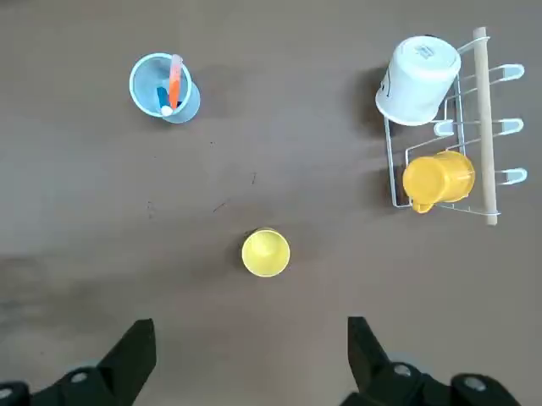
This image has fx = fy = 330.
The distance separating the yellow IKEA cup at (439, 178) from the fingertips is 37 cm.
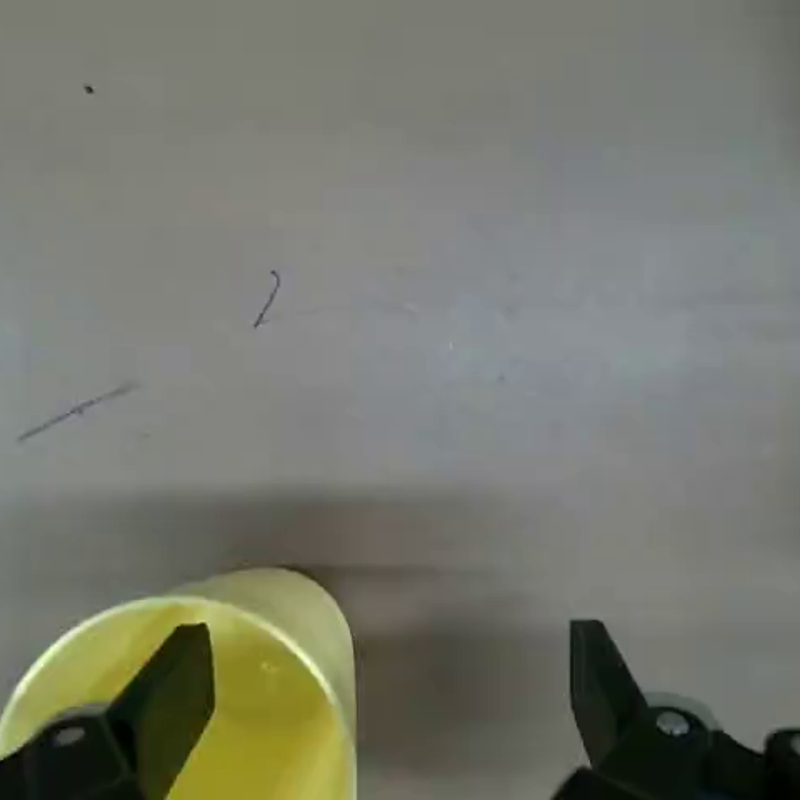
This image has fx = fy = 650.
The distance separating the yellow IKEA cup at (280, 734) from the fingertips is 7 cm.
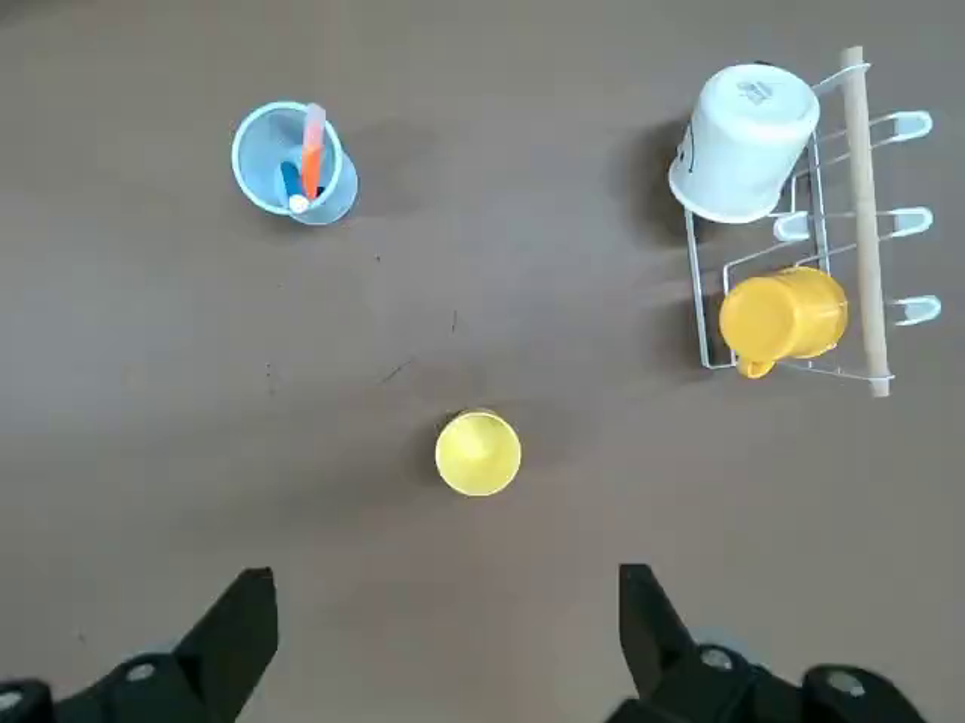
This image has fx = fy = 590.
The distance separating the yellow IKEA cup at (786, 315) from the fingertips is 37 cm.
